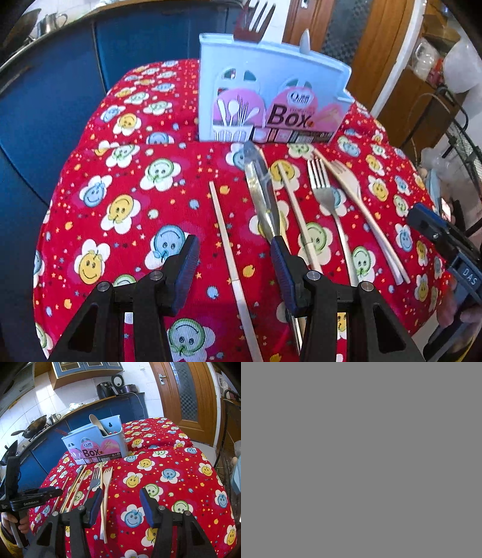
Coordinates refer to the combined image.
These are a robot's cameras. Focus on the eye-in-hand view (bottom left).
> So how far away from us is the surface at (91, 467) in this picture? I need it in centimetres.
It's roughly 26.3 cm from the lens.
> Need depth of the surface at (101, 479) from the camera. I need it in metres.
Estimated at 0.198 m.
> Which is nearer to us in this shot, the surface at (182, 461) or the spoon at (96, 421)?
The surface at (182, 461) is nearer the lens.
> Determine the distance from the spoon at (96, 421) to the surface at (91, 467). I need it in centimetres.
It comes to 13.4 cm.
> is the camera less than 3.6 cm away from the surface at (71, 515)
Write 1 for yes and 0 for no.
0
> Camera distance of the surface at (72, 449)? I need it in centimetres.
Looks like 25.6 cm.
